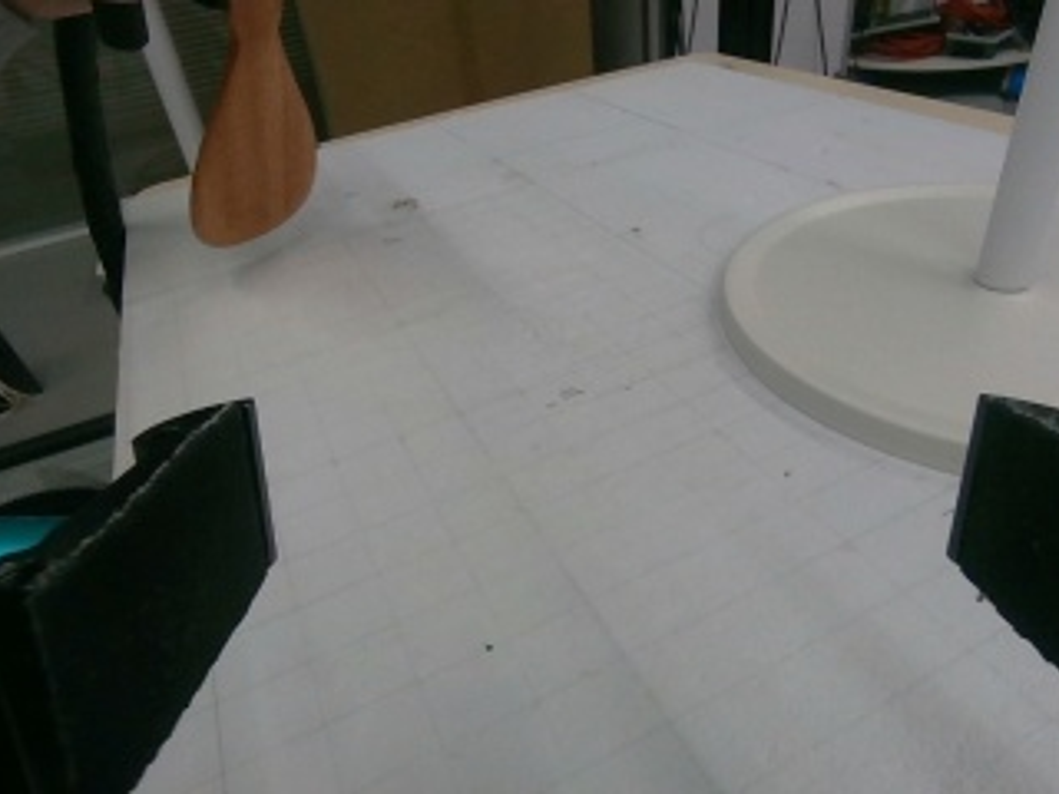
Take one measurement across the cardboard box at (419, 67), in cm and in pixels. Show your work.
Actual span: about 72.3 cm
Endpoints: (316, 67), (590, 67)
Span in the image = 590 - 316 = 274 px
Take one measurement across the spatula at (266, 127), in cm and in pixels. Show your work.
Actual span: about 4.8 cm
Endpoints: (213, 116), (313, 137)
Span in the image = sqrt((313 - 213)^2 + (137 - 116)^2) = 102 px
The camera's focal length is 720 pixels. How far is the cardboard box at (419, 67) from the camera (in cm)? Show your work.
Depth = focal length * actual span / span in the image = 720 * 72.3 / 274 = 190.0 cm
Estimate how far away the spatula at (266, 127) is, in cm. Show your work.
Depth = focal length * actual span / span in the image = 720 * 4.8 / 102 = 33.9 cm
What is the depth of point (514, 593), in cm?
19.5
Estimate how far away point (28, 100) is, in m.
2.595
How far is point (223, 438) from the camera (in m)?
0.080
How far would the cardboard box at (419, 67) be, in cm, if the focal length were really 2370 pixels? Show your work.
Depth = focal length * actual span / span in the image = 2370 * 72.3 / 274 = 625.4 cm
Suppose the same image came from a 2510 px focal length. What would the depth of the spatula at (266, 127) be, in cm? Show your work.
Depth = focal length * actual span / span in the image = 2510 * 4.8 / 102 = 118.1 cm
